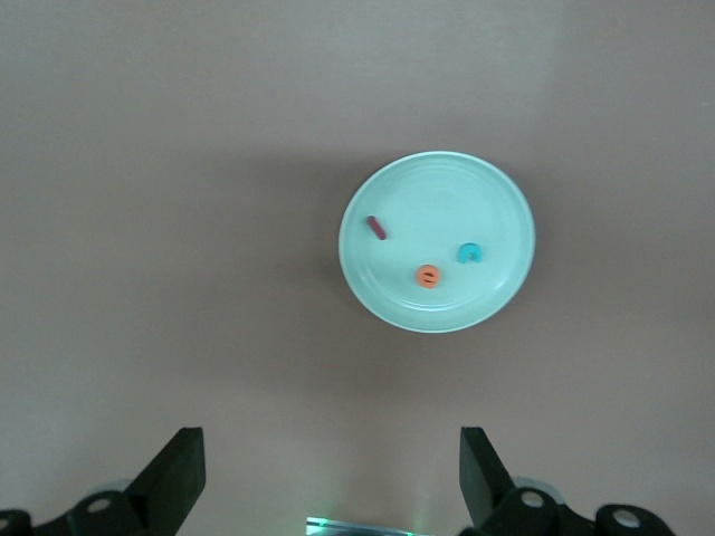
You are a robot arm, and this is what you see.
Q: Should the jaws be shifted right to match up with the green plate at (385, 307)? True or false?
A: true
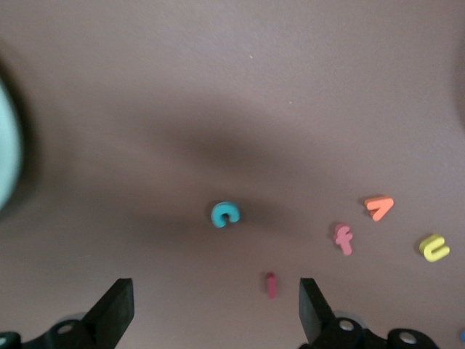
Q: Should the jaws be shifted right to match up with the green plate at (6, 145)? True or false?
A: false
